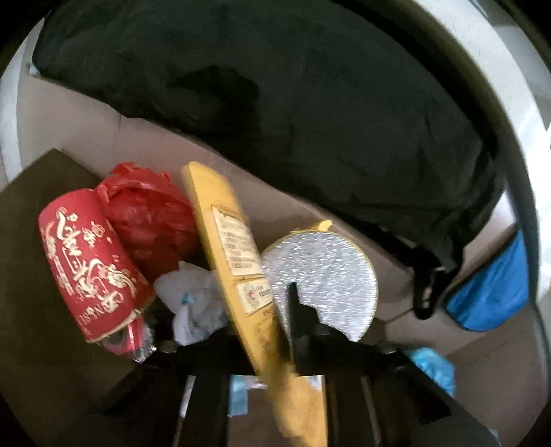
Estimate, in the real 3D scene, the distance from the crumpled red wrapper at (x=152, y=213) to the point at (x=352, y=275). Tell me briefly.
About 16.4 centimeters, straight-line.
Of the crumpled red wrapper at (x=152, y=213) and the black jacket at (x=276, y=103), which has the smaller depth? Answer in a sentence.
The nearer one is the black jacket.
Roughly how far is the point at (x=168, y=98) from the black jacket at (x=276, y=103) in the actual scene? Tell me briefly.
About 8.1 centimeters.
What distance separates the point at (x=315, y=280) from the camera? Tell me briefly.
Around 15.5 centimeters.
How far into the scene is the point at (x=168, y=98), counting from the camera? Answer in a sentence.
I'd say 11.7 centimeters.
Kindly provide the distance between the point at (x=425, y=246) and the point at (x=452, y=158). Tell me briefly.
About 8.7 centimeters apart.
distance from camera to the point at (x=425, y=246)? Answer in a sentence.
That's 16.6 centimeters.
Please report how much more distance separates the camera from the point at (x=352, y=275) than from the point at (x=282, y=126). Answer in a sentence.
It's 3.8 centimeters farther away.
